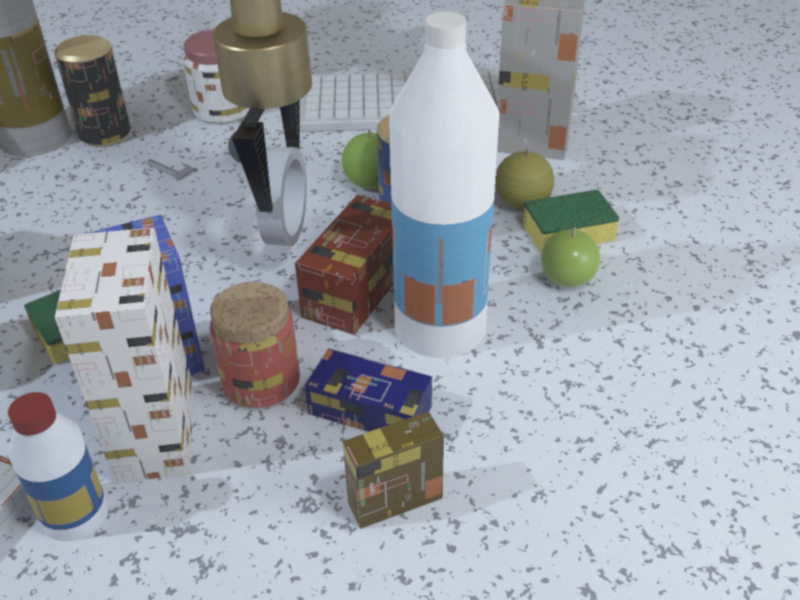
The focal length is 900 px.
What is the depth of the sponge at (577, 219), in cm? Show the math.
True span ~ 9.8 cm
Opposite edges: (525, 228), (616, 213)
Span in the image = sqrt((616 - 525)**2 + (228 - 213)**2) = 92 px
Depth = focal length * true span / span in the image = 900 * 9.8 / 92 = 95.9 cm
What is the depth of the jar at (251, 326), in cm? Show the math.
True span ~ 11.0 cm
Opposite edges: (244, 282), (265, 406)
Span in the image = sqrt((265 - 244)**2 + (406 - 282)**2) = 126 px
Depth = focal length * true span / span in the image = 900 * 11.0 / 126 = 78.6 cm
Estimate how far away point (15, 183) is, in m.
1.078
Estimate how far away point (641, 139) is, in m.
1.130
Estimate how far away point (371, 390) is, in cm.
76.3
